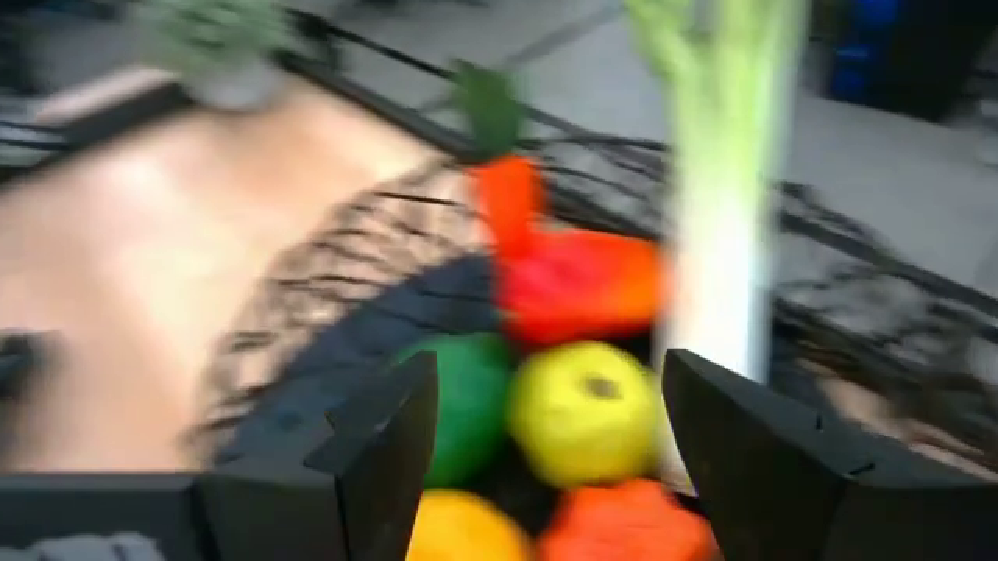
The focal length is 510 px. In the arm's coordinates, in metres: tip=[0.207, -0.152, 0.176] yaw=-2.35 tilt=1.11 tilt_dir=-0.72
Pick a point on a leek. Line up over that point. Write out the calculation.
Leek: at (725, 61)
Spot straight below the gripper: (561, 540)
Gap right in the picture: about 0.097 m
Gap up in the picture: about 0.188 m
Picture right, in the arm's axes = (cos(yaw), sin(yaw)) = (cos(-2.35), sin(-2.35)) = (-0.703, -0.711)
Picture up, in the arm's axes = (-sin(yaw), cos(yaw)) = (0.711, -0.703)
Move = gap right * picture right + gap up * picture up = 0.097 * (-0.703, -0.711) + 0.188 * (0.711, -0.703) = (0.065, -0.201) m
Target = tip + move = (0.207, -0.152) + (0.065, -0.201) = (0.272, -0.353) m
Distance to move = sqrt(0.065^2 + (-0.201)^2) = 0.211 m
Lined up before the move (within 0.02 m)? 0.211 >= 0.02, so no
